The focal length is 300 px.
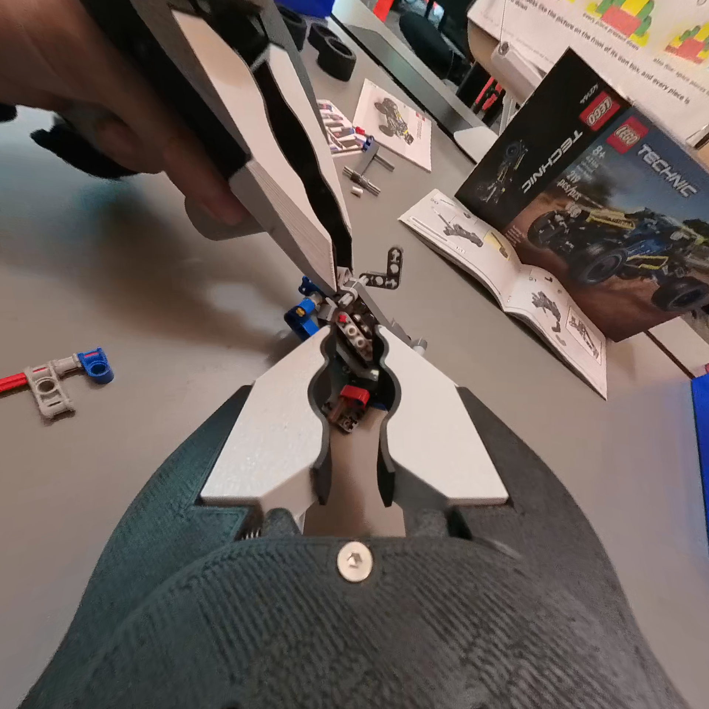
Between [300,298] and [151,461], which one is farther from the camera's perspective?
[300,298]

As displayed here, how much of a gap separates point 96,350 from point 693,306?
47.4 cm

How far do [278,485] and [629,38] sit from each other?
20.37 inches

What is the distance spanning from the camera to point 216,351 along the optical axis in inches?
6.13

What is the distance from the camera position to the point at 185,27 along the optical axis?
8.9cm

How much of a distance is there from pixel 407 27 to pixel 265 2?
244.8 cm

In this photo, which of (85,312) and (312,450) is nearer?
(312,450)

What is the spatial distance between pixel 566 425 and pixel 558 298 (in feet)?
0.494

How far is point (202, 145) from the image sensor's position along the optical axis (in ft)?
0.357

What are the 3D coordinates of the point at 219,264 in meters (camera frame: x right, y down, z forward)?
(-0.082, -0.054, 0.180)

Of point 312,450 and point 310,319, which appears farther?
point 310,319

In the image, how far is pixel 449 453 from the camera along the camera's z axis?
7.3 centimetres

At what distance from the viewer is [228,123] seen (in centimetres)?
9.7

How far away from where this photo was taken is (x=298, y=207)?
119 millimetres

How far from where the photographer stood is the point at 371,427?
17.4 cm

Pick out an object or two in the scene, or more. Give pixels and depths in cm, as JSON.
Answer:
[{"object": "toy box", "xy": [598, 199], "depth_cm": 27.9}, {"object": "assembly", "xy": [353, 345], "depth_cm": 15.3}]

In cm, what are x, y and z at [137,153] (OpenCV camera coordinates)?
(-9.4, -8.7, 12.9)

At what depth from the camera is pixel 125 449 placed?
12.2cm
